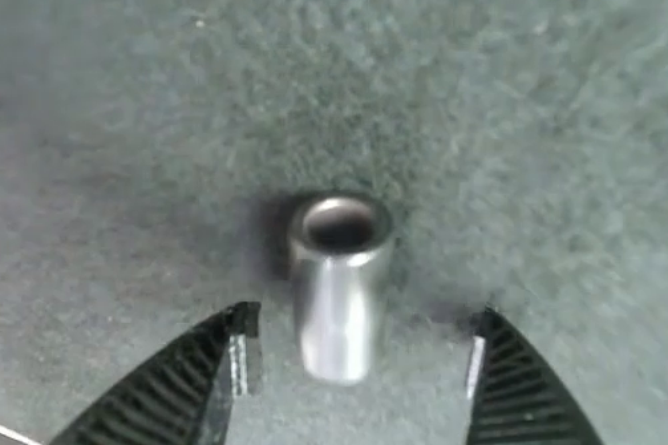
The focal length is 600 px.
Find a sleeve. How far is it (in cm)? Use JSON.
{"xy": [339, 284], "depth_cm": 11.4}
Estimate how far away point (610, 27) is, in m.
0.093
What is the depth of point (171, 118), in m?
0.117
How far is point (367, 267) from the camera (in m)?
0.113
